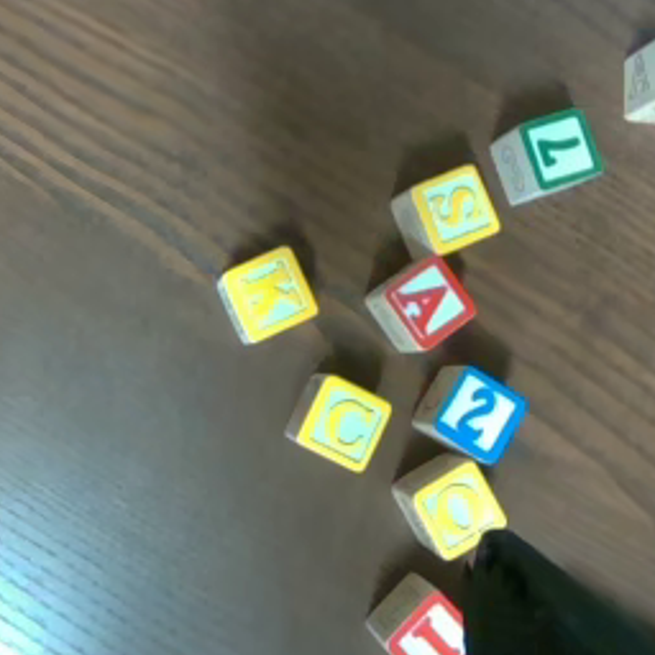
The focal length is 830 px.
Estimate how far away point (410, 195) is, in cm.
33.8
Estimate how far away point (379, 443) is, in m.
0.357
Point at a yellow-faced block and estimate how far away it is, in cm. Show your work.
Location: (267, 295)
Edge pixels: (227, 312), (305, 278)
Apparent size = sqrt((305 - 227)^2 + (312 - 278)^2) = 85 px
Real size ≈ 3.3 cm
Depth = focal length * real size / apparent size = 830 * 3.3 / 85 = 32.2 cm
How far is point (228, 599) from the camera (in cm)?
34.6
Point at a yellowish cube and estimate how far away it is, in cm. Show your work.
Location: (341, 415)
Edge pixels: (300, 400), (378, 439)
Apparent size = sqrt((378 - 300)^2 + (439 - 400)^2) = 87 px
Real size ≈ 3.4 cm
Depth = focal length * real size / apparent size = 830 * 3.4 / 87 = 32.4 cm
